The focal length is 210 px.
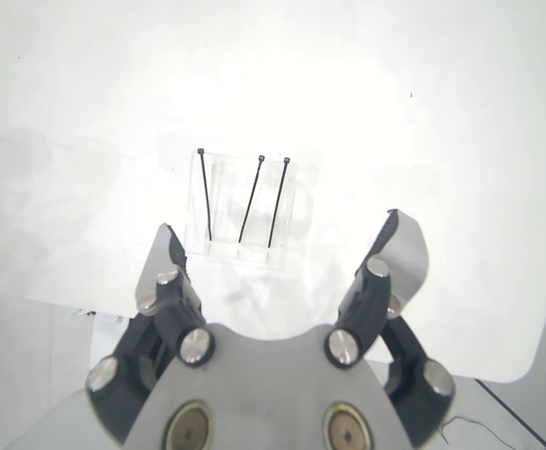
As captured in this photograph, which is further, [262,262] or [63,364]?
[63,364]

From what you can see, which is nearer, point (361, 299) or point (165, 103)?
point (361, 299)

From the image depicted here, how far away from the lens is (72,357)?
998 mm

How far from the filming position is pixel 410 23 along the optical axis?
0.186 meters

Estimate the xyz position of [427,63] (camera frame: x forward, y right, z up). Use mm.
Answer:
(189, 147, 148)

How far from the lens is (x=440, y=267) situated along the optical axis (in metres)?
0.206

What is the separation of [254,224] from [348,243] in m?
0.104

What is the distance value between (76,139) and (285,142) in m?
0.231

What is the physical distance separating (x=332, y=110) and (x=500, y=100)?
6.32 inches

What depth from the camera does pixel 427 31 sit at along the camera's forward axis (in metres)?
0.186

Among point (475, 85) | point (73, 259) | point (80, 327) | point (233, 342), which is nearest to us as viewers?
point (233, 342)

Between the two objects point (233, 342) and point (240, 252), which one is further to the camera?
point (240, 252)

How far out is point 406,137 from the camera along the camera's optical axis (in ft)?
0.645

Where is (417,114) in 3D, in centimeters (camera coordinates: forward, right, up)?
(19.4, 14.2, 10.0)

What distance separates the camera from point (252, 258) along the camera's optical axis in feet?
0.695

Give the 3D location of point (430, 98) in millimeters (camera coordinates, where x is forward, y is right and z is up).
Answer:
(192, 153, 115)

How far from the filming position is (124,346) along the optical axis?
0.209 ft

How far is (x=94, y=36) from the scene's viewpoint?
0.198m

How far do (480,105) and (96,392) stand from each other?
1.082 ft

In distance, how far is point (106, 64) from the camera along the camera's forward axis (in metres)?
0.201

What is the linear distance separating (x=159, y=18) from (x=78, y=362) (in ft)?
5.231

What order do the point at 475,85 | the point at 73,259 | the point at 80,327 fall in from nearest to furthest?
the point at 475,85 → the point at 73,259 → the point at 80,327

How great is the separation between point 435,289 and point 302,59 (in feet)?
0.918
